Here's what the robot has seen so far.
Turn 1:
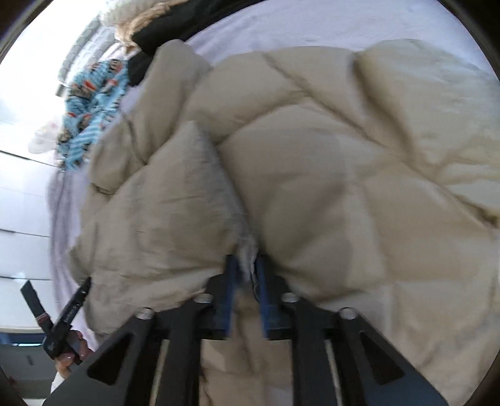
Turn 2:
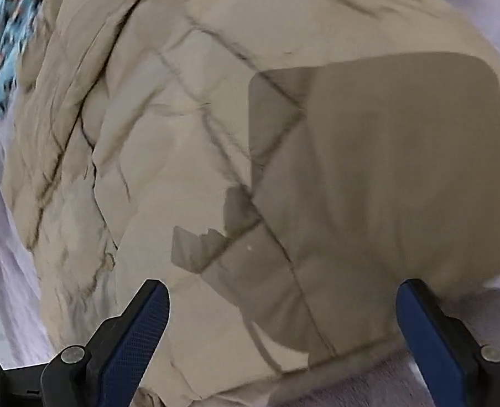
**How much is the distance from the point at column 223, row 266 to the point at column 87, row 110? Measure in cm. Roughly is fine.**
27

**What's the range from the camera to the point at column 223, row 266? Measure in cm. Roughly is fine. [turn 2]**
18

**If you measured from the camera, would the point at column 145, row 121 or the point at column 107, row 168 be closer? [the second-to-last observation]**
point at column 145, row 121

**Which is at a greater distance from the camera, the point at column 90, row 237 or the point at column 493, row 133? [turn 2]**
point at column 90, row 237

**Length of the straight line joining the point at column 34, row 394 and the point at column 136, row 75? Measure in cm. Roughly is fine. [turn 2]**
27

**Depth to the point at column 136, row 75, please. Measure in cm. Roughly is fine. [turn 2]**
27

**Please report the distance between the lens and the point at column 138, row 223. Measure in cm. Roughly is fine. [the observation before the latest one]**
14

